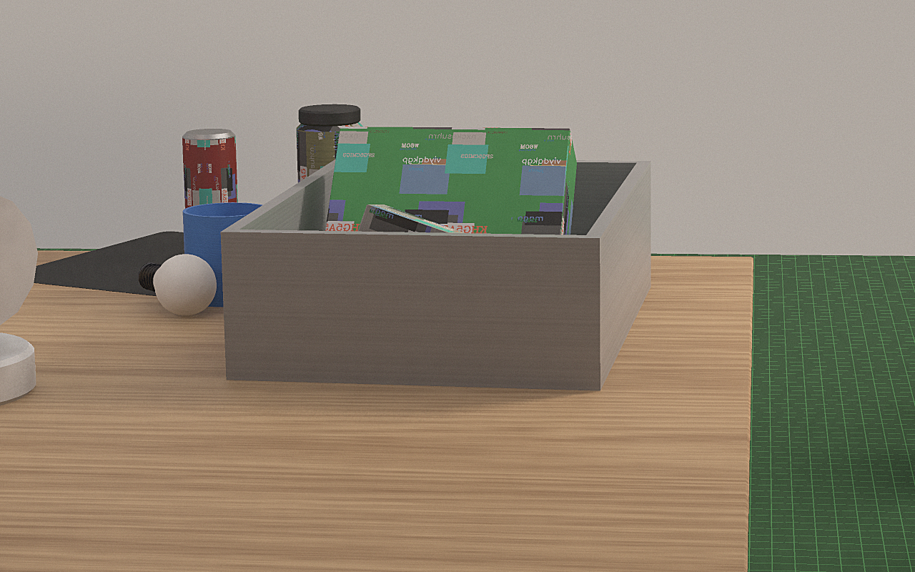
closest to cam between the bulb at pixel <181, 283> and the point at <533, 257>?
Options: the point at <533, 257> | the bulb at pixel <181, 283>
the point at <533, 257>
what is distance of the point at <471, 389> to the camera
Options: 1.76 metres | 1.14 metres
1.76 metres
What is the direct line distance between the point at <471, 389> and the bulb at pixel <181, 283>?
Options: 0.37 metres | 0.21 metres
0.37 metres
